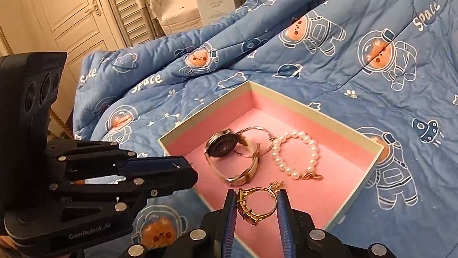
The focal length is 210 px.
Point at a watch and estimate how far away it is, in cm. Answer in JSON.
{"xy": [221, 144], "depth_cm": 23.6}
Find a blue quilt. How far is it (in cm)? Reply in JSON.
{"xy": [395, 49], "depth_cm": 24.2}
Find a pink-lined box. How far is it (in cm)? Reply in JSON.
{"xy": [348, 156], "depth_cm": 21.5}
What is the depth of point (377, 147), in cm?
17.4
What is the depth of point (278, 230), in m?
0.185
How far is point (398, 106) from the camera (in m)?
0.263
